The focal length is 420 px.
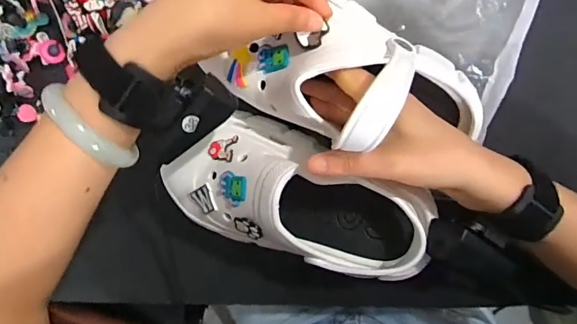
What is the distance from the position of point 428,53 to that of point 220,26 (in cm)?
17.7

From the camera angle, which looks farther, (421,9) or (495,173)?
(421,9)

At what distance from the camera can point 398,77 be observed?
266mm

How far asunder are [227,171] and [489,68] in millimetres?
241

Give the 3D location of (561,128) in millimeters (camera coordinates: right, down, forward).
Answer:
(249, -30, 384)

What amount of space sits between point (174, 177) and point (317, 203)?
0.416 ft

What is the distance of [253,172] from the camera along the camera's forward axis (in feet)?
1.08

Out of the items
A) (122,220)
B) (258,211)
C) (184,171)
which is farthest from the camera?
(122,220)

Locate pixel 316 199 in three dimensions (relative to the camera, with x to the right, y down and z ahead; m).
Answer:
(0.024, 0.032, 0.363)

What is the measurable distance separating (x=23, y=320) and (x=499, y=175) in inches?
12.98

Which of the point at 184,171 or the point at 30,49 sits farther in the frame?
the point at 30,49

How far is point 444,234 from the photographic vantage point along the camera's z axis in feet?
1.06

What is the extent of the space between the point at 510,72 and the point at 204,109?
0.27 metres

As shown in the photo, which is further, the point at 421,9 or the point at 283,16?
the point at 421,9

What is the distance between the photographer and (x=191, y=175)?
363mm

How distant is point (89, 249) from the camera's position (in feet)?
1.55

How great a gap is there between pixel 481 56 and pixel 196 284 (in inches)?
14.14

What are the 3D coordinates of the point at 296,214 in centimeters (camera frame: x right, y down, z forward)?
(0.7, 4.5, 36.2)

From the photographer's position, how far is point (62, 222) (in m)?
0.27

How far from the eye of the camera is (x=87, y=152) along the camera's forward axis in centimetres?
26.1

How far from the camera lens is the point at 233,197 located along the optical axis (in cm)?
33.5

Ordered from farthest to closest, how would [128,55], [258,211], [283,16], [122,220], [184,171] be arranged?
1. [122,220]
2. [184,171]
3. [258,211]
4. [283,16]
5. [128,55]

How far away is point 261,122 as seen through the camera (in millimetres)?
387
